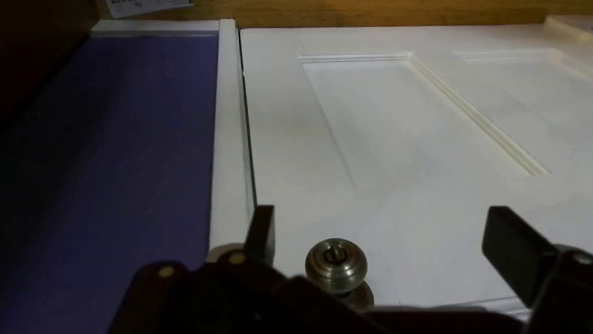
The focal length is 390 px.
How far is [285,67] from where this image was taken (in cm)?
84.2

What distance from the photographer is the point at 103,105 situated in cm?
66.1

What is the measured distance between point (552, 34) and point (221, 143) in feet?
3.454

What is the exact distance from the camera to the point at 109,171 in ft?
1.683

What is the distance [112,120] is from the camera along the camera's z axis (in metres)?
0.622

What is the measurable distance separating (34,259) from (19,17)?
448 mm

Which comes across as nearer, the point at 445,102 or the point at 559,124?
the point at 559,124

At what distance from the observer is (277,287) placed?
0.094 m

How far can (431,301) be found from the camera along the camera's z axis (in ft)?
1.179

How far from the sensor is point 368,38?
1.027m

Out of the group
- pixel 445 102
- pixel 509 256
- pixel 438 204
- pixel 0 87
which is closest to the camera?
pixel 509 256

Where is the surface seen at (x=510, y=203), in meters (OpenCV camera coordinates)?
(0.267, 0.046, 0.482)

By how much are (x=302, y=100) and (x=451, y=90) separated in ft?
0.986

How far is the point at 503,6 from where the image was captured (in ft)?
3.742

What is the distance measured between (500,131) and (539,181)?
0.138 m

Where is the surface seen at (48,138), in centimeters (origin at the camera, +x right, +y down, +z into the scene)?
(-35.6, -4.0, 57.1)

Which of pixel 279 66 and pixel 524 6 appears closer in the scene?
pixel 279 66

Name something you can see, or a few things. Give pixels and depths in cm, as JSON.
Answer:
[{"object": "lock", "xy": [336, 254], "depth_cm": 33.1}]
